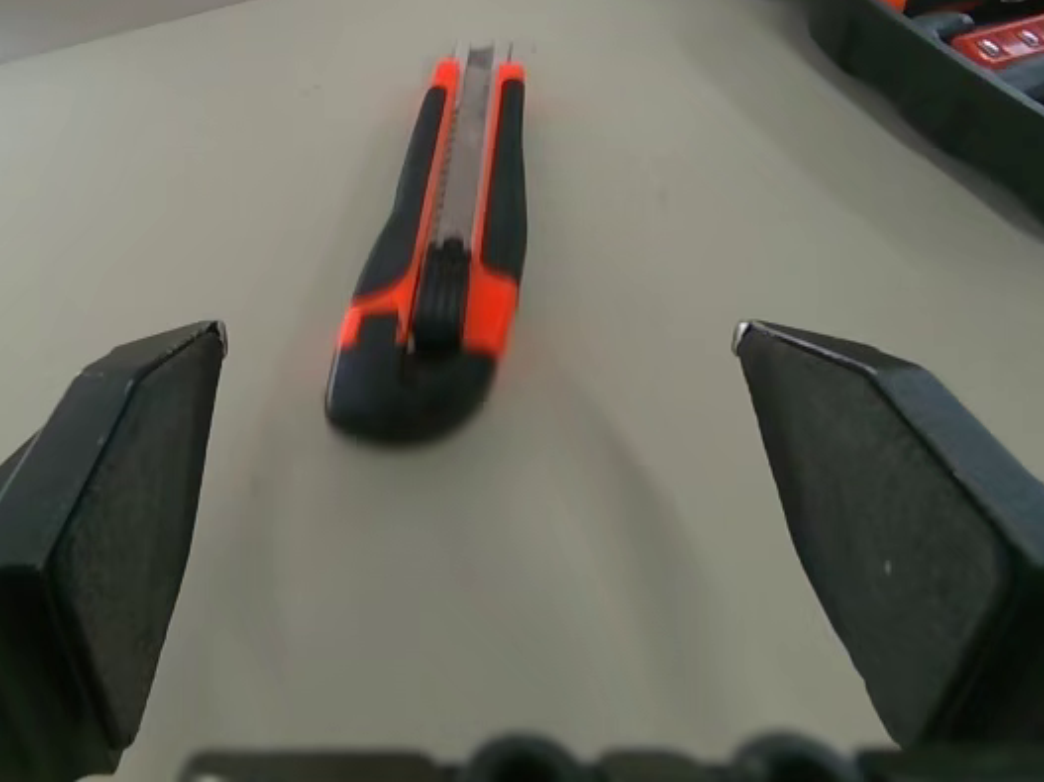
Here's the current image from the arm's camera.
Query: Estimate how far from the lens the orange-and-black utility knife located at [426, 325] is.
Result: It's 5.6 inches away.
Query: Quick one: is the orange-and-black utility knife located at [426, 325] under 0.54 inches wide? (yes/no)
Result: No.
